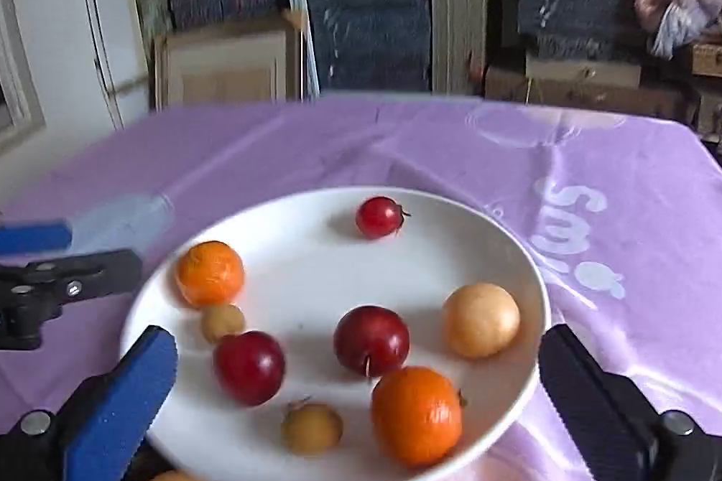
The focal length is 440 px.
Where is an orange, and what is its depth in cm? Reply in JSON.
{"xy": [417, 414], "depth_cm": 16.6}
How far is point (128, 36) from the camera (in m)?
1.437
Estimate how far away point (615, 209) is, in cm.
35.5
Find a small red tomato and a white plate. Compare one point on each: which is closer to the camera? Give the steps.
Small red tomato: at (380, 217), depth ≈ 33.0 cm
White plate: at (501, 418), depth ≈ 17.0 cm
Comparison: 17.0 < 33.0
Closer to the camera: white plate
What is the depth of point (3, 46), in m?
1.045
